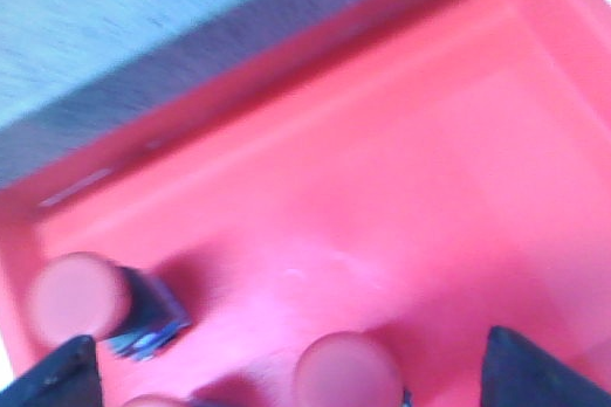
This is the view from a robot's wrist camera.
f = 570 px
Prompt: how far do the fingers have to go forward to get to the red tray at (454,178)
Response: 180 millimeters

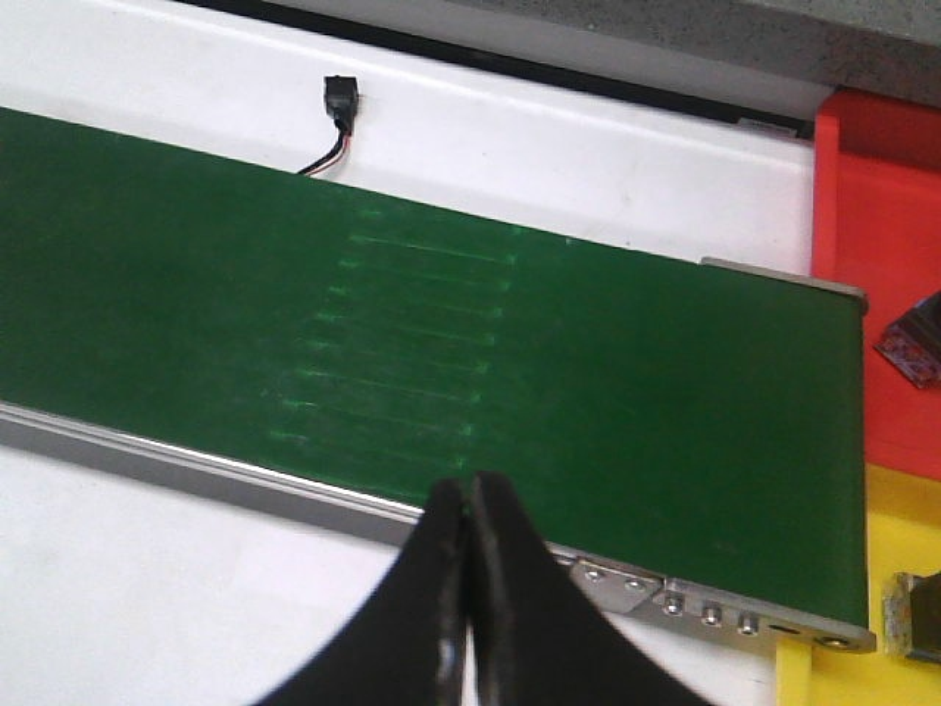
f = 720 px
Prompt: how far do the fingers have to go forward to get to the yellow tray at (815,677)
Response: 153 millimeters

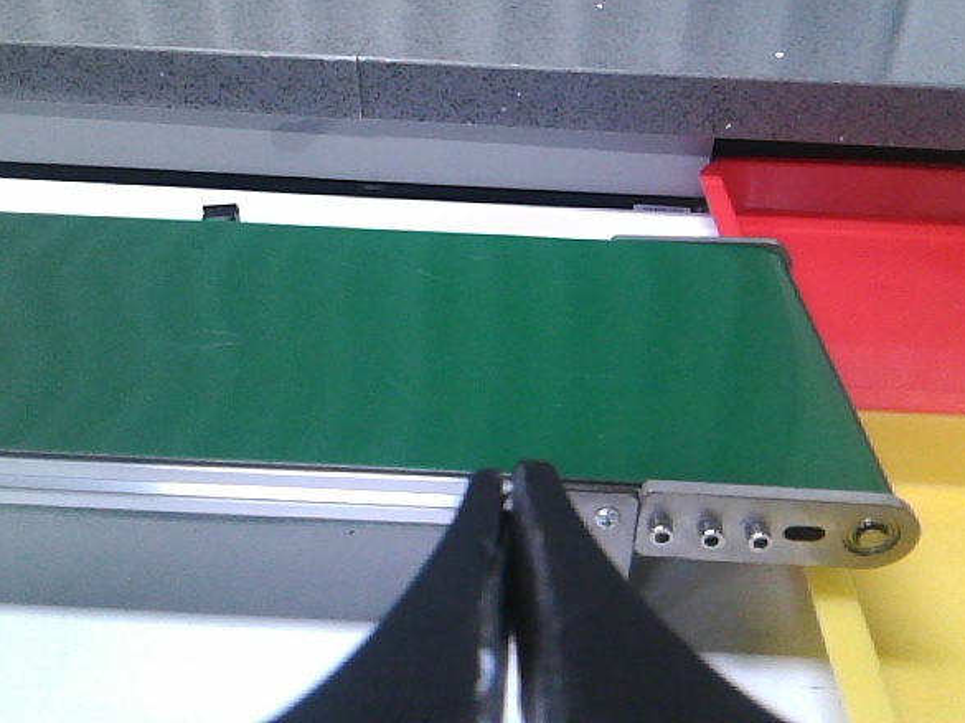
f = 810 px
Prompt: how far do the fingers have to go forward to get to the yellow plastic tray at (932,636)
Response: 123 millimeters

